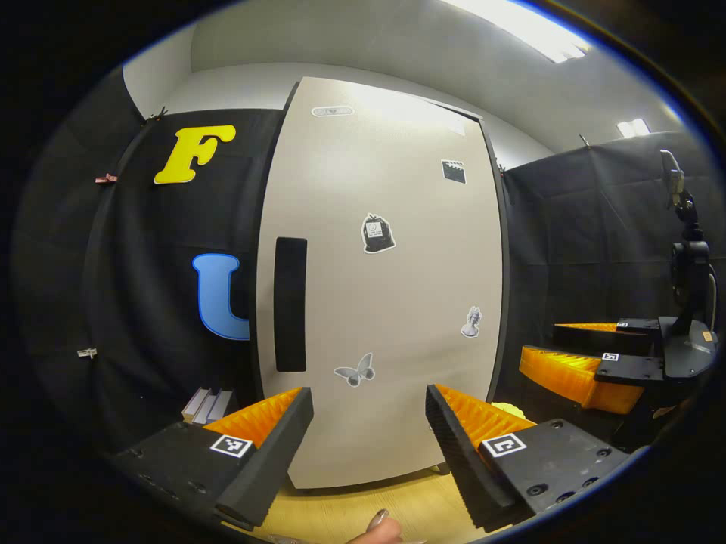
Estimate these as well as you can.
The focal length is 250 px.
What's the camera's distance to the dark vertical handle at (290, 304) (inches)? approximately 10.5in
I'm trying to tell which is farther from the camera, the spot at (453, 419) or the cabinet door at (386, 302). the cabinet door at (386, 302)
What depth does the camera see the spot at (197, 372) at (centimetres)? approximately 57.7cm
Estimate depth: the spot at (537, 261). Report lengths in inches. approximately 42.4in
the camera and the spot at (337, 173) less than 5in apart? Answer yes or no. no
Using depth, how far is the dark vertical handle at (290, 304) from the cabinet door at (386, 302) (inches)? approximately 4.6in
